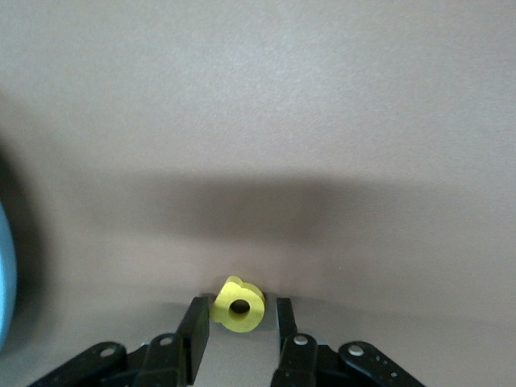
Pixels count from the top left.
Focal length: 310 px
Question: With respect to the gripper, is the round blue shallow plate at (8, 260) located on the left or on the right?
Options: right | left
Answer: left

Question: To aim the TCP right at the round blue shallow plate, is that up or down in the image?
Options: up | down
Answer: up

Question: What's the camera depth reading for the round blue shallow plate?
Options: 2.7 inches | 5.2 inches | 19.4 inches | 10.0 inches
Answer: 5.2 inches

